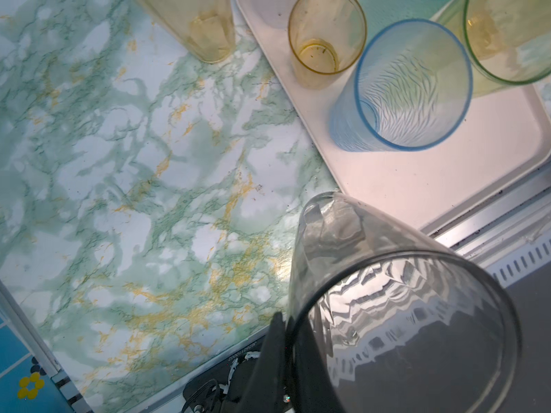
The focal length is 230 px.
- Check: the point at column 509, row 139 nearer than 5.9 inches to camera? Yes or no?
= No
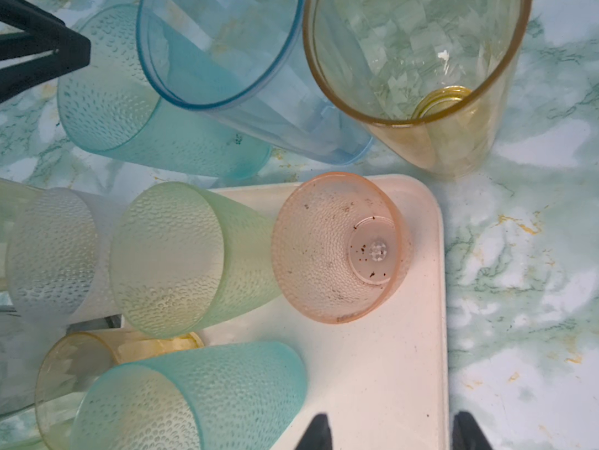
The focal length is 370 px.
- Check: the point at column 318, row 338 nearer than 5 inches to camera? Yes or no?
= No
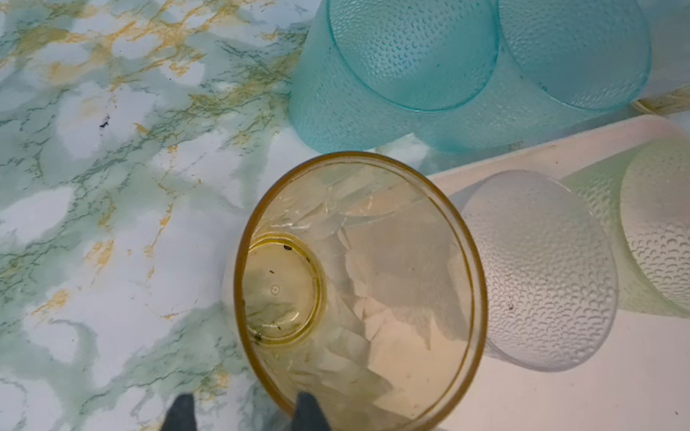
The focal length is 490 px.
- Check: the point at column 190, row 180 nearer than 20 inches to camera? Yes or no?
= Yes
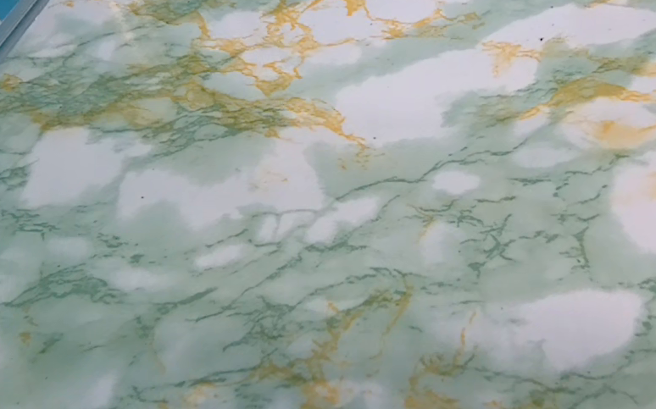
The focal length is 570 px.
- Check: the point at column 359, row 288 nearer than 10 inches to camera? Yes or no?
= Yes
